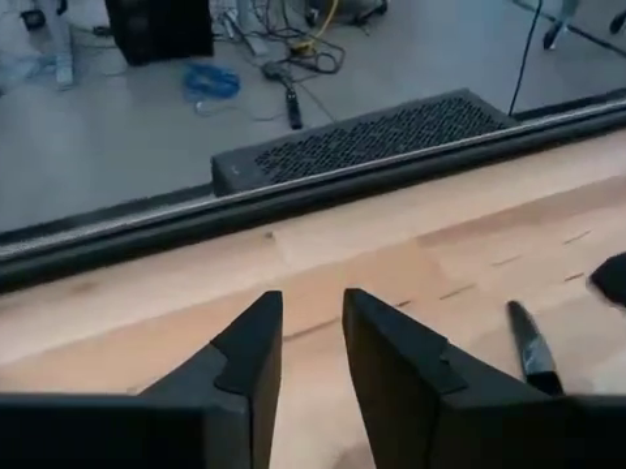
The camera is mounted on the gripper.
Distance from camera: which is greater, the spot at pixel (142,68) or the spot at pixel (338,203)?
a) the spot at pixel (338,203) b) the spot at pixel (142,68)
b
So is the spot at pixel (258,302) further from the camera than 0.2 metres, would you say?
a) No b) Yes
a
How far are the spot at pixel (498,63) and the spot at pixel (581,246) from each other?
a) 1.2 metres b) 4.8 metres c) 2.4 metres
c
